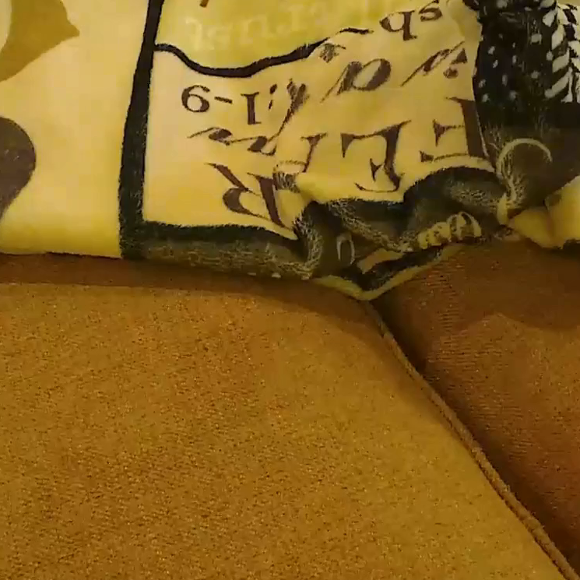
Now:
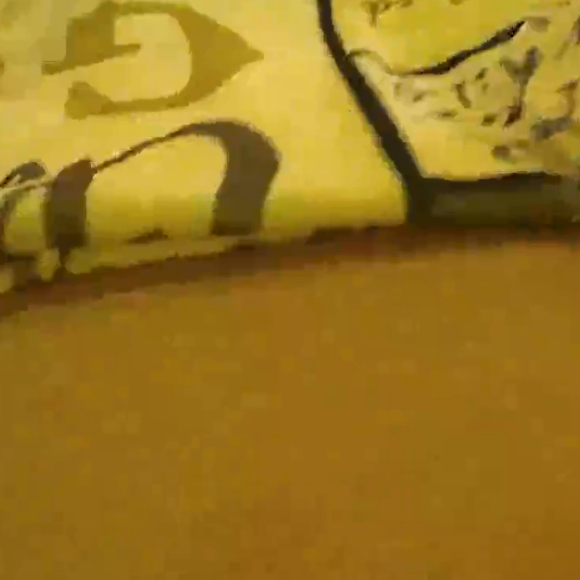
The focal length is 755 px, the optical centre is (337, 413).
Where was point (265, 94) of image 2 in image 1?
[61, 83]
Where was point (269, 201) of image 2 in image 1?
[4, 222]
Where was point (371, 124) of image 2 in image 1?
[124, 146]
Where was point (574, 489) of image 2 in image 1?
[138, 547]
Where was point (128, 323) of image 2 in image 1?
out of view
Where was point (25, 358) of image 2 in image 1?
out of view
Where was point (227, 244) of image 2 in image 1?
out of view
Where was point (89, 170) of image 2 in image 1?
out of view
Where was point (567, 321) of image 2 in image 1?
[217, 384]
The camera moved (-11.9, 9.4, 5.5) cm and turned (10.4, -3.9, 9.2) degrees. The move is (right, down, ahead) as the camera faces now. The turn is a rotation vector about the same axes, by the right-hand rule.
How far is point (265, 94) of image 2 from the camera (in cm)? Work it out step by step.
Match in image 1: (61, 83)
Lens distortion: too large to triangulate
Depth by eye: about 41.8 cm
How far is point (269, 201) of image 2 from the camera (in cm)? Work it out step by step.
Match in image 1: (4, 222)
Lens distortion: too large to triangulate
Depth by eye: about 33.5 cm
